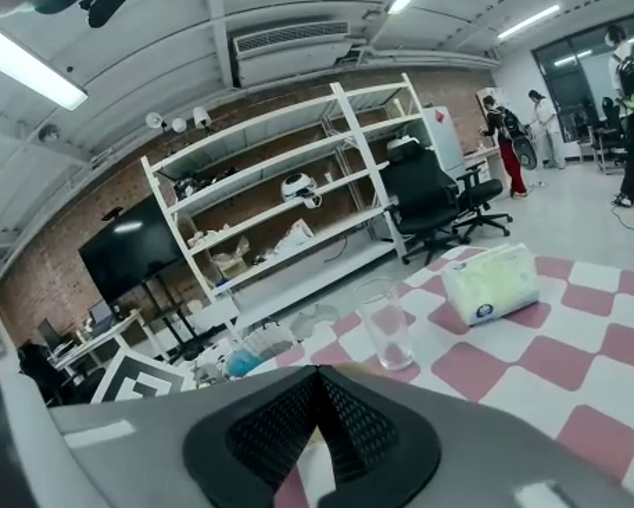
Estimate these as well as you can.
Does point column 260, row 269 appear closer to the camera than point column 254, row 276 in this picture? (yes/no)
yes

Does point column 308, row 75 appear closer to the camera than point column 147, row 276 in this picture? (yes/no)
no

Does point column 437, row 317 appear closer to the camera than point column 230, row 114 in this picture? (yes/no)
yes

Give an estimate of the distance between point column 437, row 317 and point column 260, row 269. (Unit: feet) Reply in plain English.
roughly 5.6 feet

the camera and point column 448, row 118 less than 15 feet apart? (yes/no)
yes

Point column 230, row 114 from point column 254, row 276, distance? (Unit: feet) Reply in plain English.
Just about 6.5 feet.

